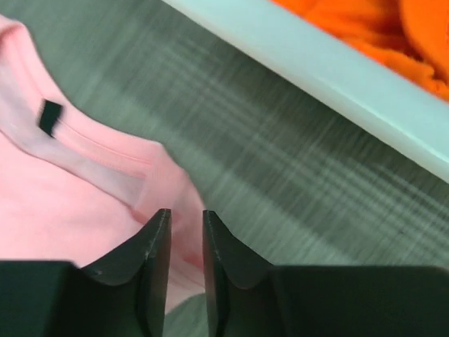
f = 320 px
Based on this wrist cam shot, is the orange t-shirt seen at (x=397, y=27) left of where the TCP is now? Yes or no? Answer: no
Give the depth of the orange t-shirt seen at (x=397, y=27) relative to the camera. Answer: ~12 centimetres
